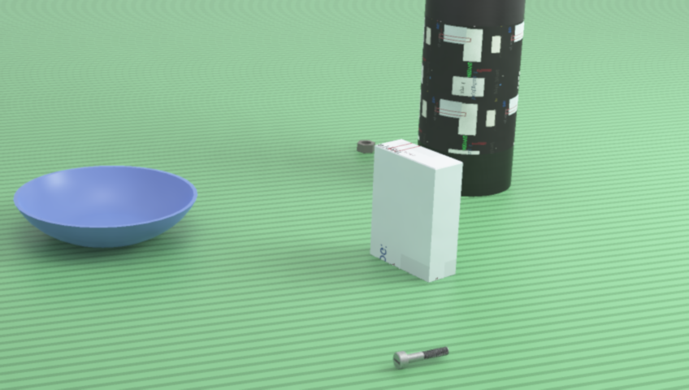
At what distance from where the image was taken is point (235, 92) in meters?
1.484

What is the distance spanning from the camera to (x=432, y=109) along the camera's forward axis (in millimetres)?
1173

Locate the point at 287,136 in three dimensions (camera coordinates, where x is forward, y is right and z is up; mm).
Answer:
(1336, -58, 59)

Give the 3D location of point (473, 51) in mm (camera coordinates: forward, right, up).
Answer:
(1138, 111, 123)

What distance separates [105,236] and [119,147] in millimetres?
292

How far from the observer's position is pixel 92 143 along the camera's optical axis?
1.293m

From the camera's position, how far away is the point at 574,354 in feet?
2.933

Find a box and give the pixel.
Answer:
(415,210)

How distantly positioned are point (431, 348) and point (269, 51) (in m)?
0.837

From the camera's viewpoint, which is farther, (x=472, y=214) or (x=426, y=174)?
(x=472, y=214)

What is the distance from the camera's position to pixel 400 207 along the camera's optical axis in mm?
1007

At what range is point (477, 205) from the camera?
45.74 inches

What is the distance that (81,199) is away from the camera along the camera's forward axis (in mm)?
1112

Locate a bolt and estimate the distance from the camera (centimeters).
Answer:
(405, 358), 86.0 centimeters

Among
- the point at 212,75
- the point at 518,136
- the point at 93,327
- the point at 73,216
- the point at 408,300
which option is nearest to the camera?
the point at 93,327

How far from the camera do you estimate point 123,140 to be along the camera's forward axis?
51.33 inches

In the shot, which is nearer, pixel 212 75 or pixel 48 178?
pixel 48 178

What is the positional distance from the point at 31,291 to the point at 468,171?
0.410m

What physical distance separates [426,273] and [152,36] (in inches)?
32.92
